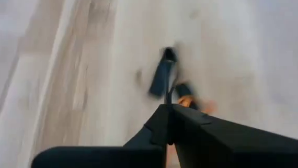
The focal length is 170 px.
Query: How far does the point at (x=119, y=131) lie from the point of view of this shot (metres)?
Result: 0.205m
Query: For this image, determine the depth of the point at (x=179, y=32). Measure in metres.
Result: 0.262m
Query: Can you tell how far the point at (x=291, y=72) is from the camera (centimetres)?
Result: 23.7cm
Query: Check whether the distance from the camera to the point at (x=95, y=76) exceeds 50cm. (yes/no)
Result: no
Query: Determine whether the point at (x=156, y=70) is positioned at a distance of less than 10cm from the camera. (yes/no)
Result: no
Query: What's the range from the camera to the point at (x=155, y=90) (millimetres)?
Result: 223mm
